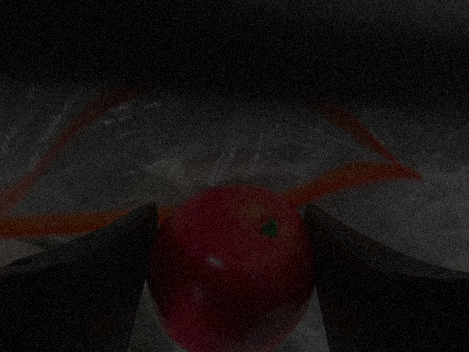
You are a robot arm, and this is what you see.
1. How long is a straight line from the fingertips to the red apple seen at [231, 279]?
around 5.7 centimetres
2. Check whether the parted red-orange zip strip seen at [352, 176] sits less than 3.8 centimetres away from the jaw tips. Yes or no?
no
